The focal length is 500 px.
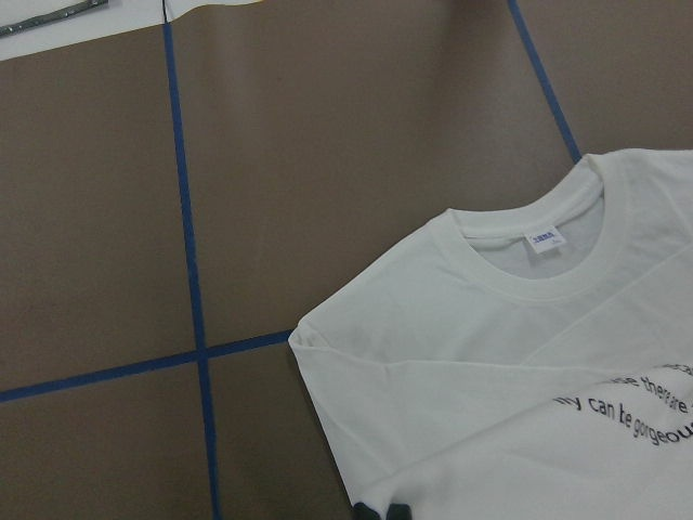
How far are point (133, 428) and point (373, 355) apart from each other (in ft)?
0.734

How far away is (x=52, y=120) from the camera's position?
1.866ft

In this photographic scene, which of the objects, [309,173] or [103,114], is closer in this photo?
[309,173]

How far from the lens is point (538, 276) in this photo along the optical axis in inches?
18.23

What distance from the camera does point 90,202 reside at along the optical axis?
531mm

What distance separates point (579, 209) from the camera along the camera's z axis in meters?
0.481

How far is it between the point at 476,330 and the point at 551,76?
29.1cm

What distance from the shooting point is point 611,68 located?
53.3cm

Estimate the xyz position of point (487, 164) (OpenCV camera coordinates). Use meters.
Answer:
(0.142, -0.100, 0.508)

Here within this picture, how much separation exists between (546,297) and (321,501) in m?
0.264

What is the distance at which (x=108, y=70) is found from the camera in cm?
58.6

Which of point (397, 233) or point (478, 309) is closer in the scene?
point (478, 309)

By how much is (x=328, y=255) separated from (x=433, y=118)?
0.185 metres

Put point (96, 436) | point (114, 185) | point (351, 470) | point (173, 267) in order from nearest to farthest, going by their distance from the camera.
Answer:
point (351, 470) < point (96, 436) < point (173, 267) < point (114, 185)

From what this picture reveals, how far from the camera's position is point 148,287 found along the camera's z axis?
0.494 metres

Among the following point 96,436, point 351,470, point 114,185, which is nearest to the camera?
point 351,470

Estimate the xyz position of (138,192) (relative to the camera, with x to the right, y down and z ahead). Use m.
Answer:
(-0.220, -0.074, 0.530)

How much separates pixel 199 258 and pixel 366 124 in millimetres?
222

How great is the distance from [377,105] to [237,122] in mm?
153

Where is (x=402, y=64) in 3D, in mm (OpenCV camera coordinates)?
(61, -219, 556)

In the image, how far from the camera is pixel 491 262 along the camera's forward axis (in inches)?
18.57

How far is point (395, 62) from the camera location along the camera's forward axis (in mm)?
557

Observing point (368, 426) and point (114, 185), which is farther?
point (114, 185)
